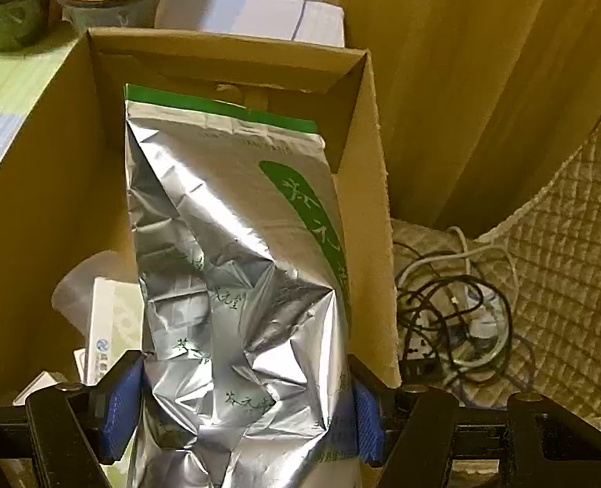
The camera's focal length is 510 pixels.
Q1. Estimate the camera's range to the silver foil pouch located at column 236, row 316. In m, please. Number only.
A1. 0.115

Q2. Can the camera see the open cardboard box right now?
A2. Yes.

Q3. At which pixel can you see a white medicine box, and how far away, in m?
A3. column 112, row 323, 0.259 m

